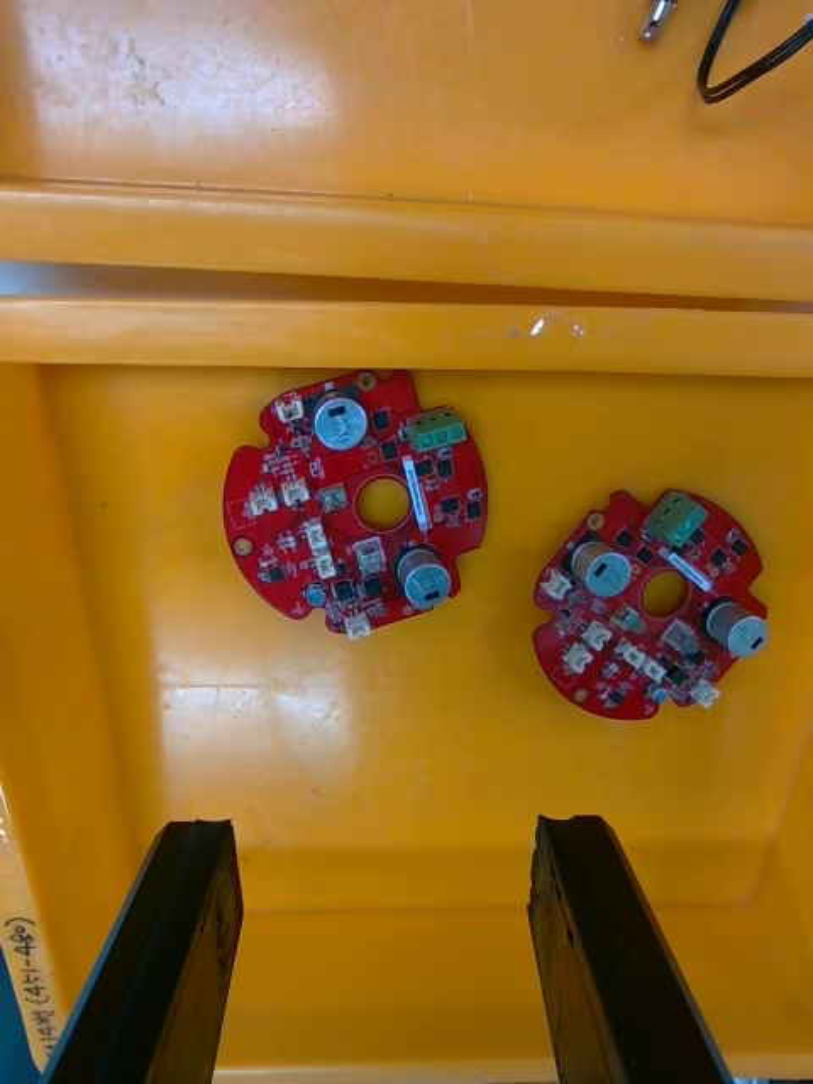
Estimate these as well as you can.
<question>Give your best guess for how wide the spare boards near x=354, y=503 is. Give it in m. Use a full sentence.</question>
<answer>The span of the spare boards near x=354, y=503 from edge to edge is 0.090 m.</answer>
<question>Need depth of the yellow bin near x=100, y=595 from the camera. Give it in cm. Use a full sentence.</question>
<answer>Looking through the camera, the yellow bin near x=100, y=595 is about 24.9 cm away.</answer>
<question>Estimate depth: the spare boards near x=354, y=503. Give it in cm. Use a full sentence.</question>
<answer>From the viewpoint of this photo, the spare boards near x=354, y=503 is 22.9 cm away.</answer>
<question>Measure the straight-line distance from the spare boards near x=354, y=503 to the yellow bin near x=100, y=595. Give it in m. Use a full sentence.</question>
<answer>Going straight from the spare boards near x=354, y=503 to the yellow bin near x=100, y=595 covers 0.104 m.</answer>
